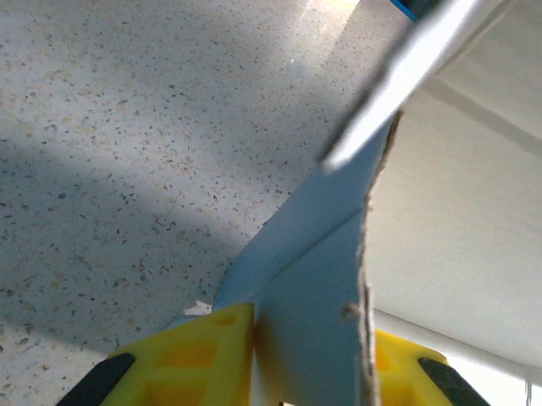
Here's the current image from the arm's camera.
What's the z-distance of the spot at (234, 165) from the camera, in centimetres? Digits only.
21.4
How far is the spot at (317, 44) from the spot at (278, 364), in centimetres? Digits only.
35.7
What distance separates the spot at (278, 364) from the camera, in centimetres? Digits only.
7.0
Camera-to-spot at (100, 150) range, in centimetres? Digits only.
18.0
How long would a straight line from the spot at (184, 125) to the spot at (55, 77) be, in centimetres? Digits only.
7.8
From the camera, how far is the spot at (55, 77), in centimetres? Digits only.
19.4
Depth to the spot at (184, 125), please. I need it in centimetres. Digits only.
21.5
